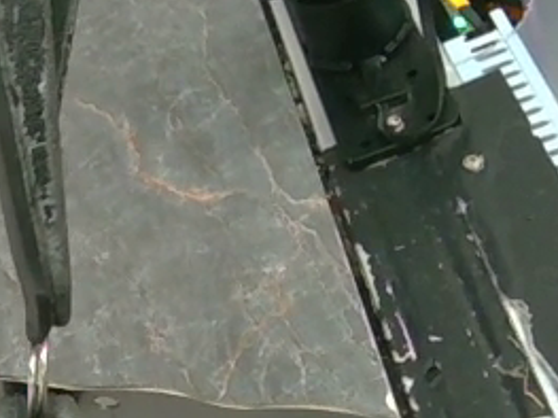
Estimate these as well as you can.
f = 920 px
<question>Estimate the camera's range to the spot at pixel [489, 185]. (in m) Leave out the unit.</question>
<answer>0.551</answer>
<question>Tell me the distance between the camera and the spot at pixel [100, 268]. (in m) Leave out the unit.</question>
<answer>0.602</answer>
<question>Depth of the spot at pixel [520, 96] from the viewer, in m? Leave out the unit.</question>
<answer>0.583</answer>
<question>Where along the depth axis is the spot at pixel [550, 238], counting from the camera, in m? Leave out the unit.</question>
<answer>0.520</answer>
<question>From the spot at pixel [412, 340], how far is the spot at pixel [489, 185], in m? Leave out the unit.</question>
<answer>0.101</answer>
<question>depth from camera for the spot at pixel [412, 340]
(in m) Leave out the unit.</question>
<answer>0.509</answer>
